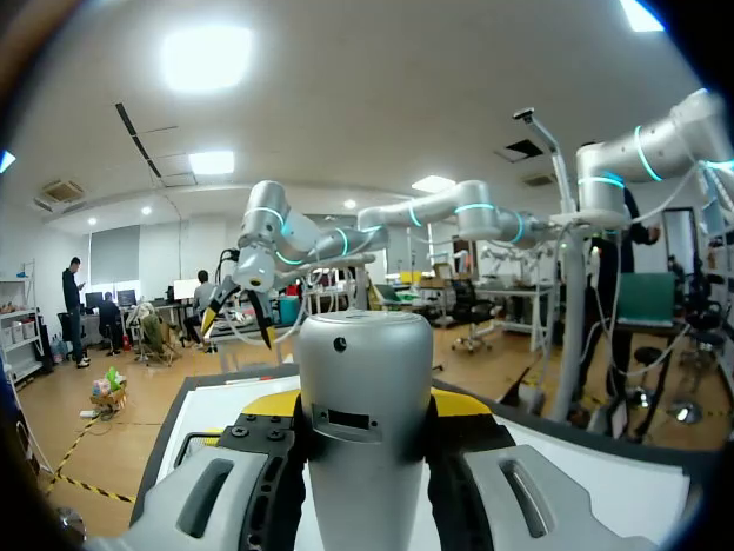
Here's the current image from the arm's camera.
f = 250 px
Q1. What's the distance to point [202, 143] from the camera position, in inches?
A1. 81.9 in from the camera.

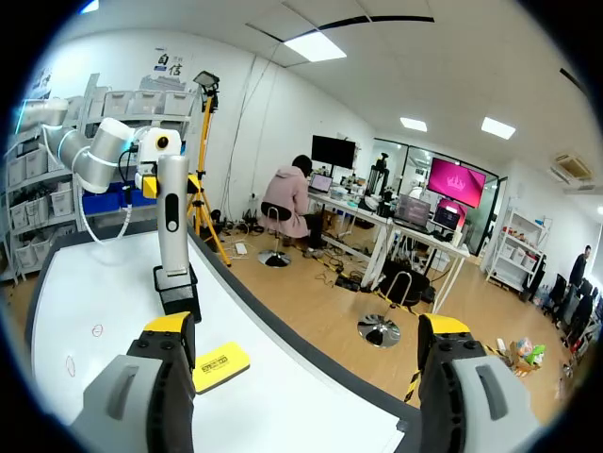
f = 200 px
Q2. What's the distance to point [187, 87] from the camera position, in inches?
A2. 61.2 in from the camera.

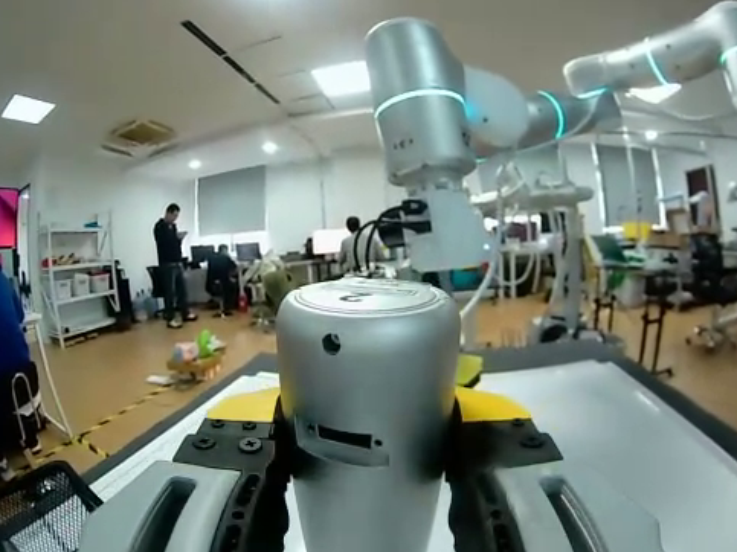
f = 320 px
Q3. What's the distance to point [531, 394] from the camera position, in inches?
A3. 14.4 in from the camera.

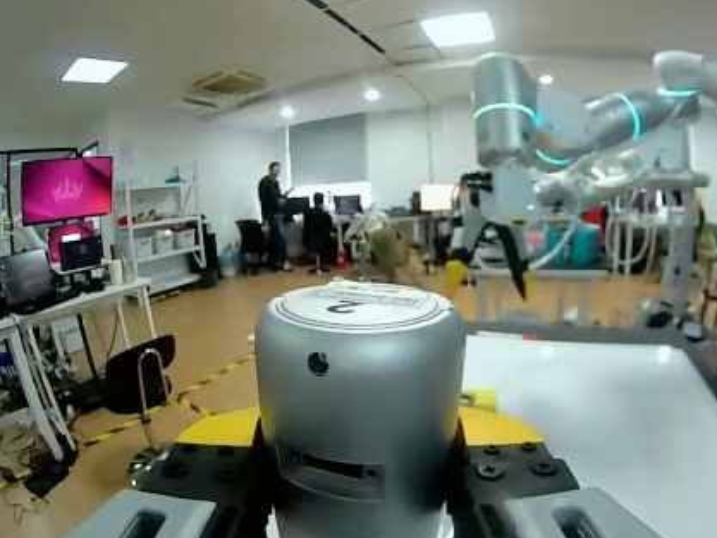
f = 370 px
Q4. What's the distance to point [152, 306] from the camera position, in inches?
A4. 152.7 in from the camera.

